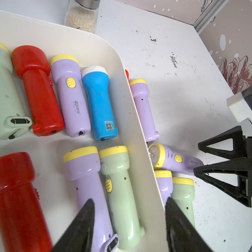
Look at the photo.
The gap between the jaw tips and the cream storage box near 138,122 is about 0.12 m.
